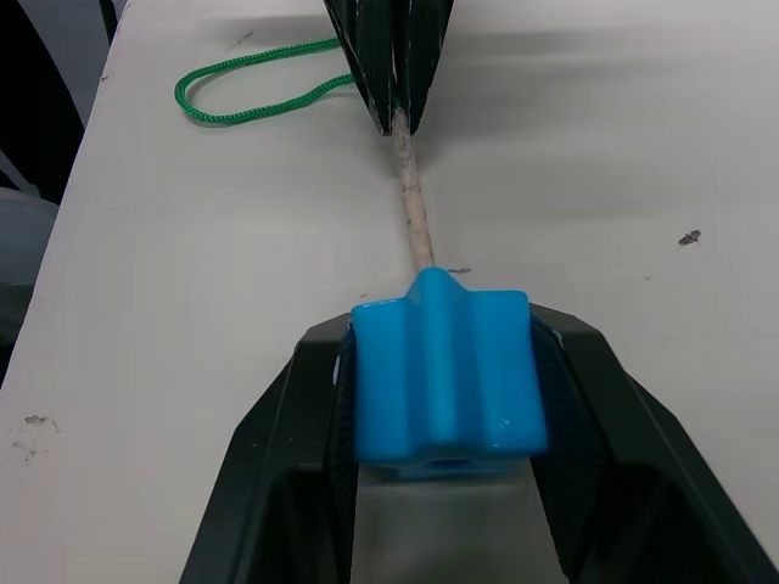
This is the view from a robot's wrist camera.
How wide should I open the fingers to get around the blue block (cm)? Return JSON.
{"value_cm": 3}
Estimate the camera's range to the blue block. In cm, please. Return JSON.
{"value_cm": 7}
